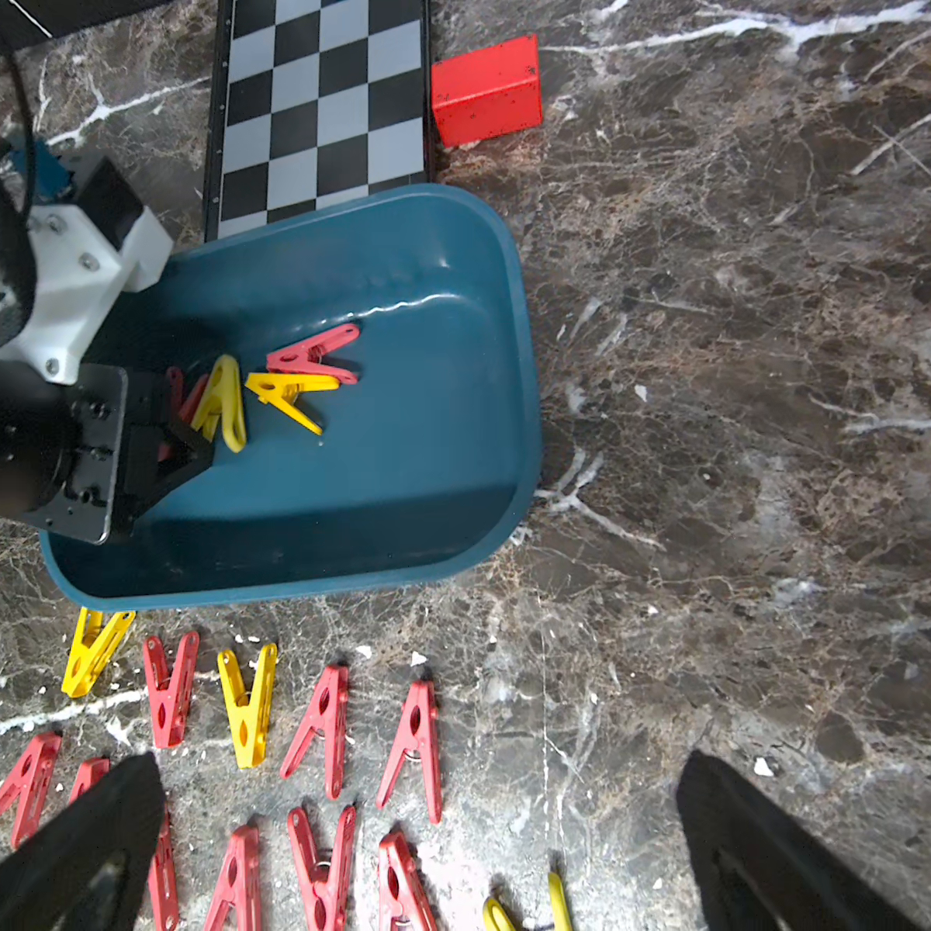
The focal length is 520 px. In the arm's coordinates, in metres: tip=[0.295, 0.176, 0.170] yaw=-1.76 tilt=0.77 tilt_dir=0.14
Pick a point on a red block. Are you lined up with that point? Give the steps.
Red block: pixel (483, 85)
Going straight down, the gripper lands at: (520, 686)
Offset right in the picture ≈ -0.003 m
Offset up in the picture ≈ 0.289 m
Picture right, in the arm's axes = (cos(yaw), sin(yaw)) = (cos(-1.76), sin(-1.76)) = (-0.188, -0.982)
Picture up, in the arm's axes = (-sin(yaw), cos(yaw)) = (0.982, -0.188)
Move = offset right · picture right + offset up · picture up = -0.003 · (-0.188, -0.982) + 0.289 · (0.982, -0.188) = (0.284, -0.051) m
Goal = tip + move = (0.295, 0.176) + (0.284, -0.051) = (0.579, 0.125) m
Distance to move = √(0.284² + (-0.051)²) = 0.289 m
Lined up (within 0.02 m)? 0.289 ≥ 0.02, so no
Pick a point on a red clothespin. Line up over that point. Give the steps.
Red clothespin: pixel (323, 719)
Going straight down, the gripper lands at: (520, 686)
Offset right in the picture ≈ -0.094 m
Offset up in the picture ≈ -0.016 m
Picture right, in the arm's axes = (cos(yaw), sin(yaw)) = (cos(-1.76), sin(-1.76)) = (-0.188, -0.982)
Picture up, in the arm's axes = (-sin(yaw), cos(yaw)) = (0.982, -0.188)
Move = offset right · picture right + offset up · picture up = -0.094 · (-0.188, -0.982) + (-0.016) · (0.982, -0.188) = (0.002, 0.095) m
Goal = tip + move = (0.295, 0.176) + (0.002, 0.095) = (0.297, 0.271) m
Distance to move = √(0.002² + 0.095²) = 0.095 m
Already lined up (within 0.02 m)? 0.095 ≥ 0.02, so no
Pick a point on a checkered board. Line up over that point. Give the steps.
Checkered board: pixel (318, 137)
Going straight down, the gripper lands at: (520, 686)
Offset right in the picture ≈ -0.100 m
Offset up in the picture ≈ 0.283 m
Picture right, in the arm's axes = (cos(yaw), sin(yaw)) = (cos(-1.76), sin(-1.76)) = (-0.188, -0.982)
Picture up, in the arm's axes = (-sin(yaw), cos(yaw)) = (0.982, -0.188)
Move = offset right · picture right + offset up · picture up = -0.100 · (-0.188, -0.982) + 0.283 · (0.982, -0.188) = (0.297, 0.045) m
Goal = tip + move = (0.295, 0.176) + (0.297, 0.045) = (0.592, 0.221) m
Distance to move = √(0.297² + 0.045²) = 0.300 m
Already lined up (within 0.02 m)? 0.300 ≥ 0.02, so no
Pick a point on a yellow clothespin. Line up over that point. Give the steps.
Yellow clothespin: pixel (246, 706)
Going straight down, the gripper lands at: (520, 686)
Offset right in the picture ≈ -0.137 m
Offset up in the picture ≈ -0.013 m
Picture right, in the arm's axes = (cos(yaw), sin(yaw)) = (cos(-1.76), sin(-1.76)) = (-0.188, -0.982)
Picture up, in the arm's axes = (-sin(yaw), cos(yaw)) = (0.982, -0.188)
Move = offset right · picture right + offset up · picture up = -0.137 · (-0.188, -0.982) + (-0.013) · (0.982, -0.188) = (0.013, 0.137) m
Goal = tip + move = (0.295, 0.176) + (0.013, 0.137) = (0.308, 0.313) m
Distance to move = √(0.013² + 0.137²) = 0.138 m
Already lined up (within 0.02 m)? 0.138 ≥ 0.02, so no
